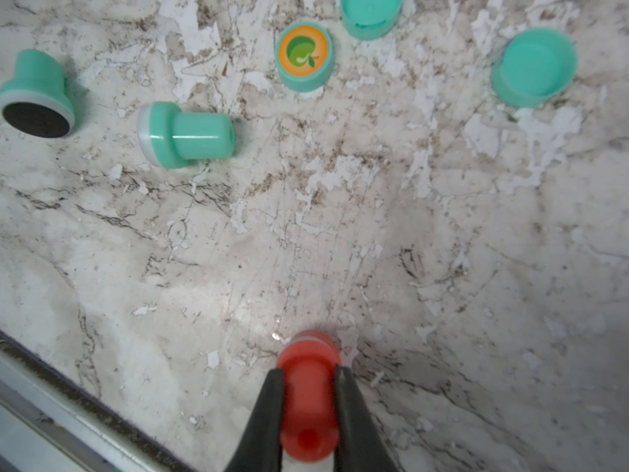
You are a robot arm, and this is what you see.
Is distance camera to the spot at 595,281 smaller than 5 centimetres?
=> no
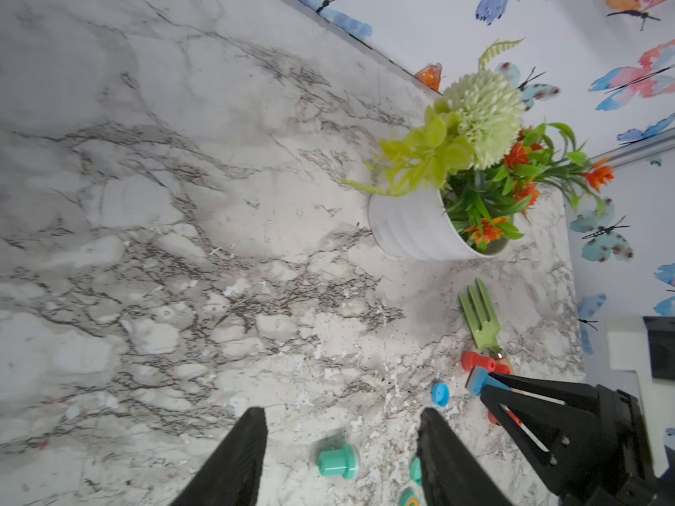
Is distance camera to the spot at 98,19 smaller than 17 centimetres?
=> no
